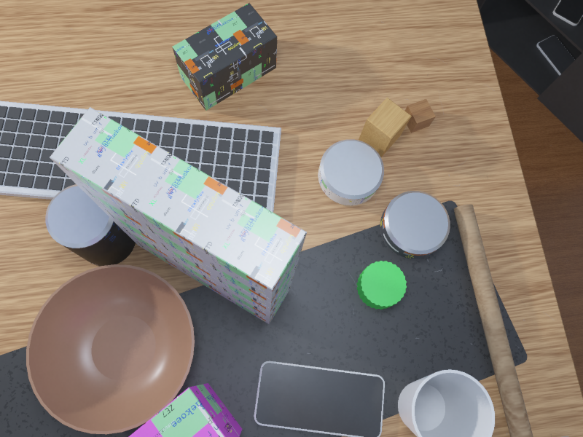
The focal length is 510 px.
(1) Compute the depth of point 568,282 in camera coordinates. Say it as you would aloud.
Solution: one thousand four hundred fifty-three millimetres
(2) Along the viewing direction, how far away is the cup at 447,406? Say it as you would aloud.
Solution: six hundred fourteen millimetres
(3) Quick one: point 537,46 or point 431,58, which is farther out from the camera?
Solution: point 537,46
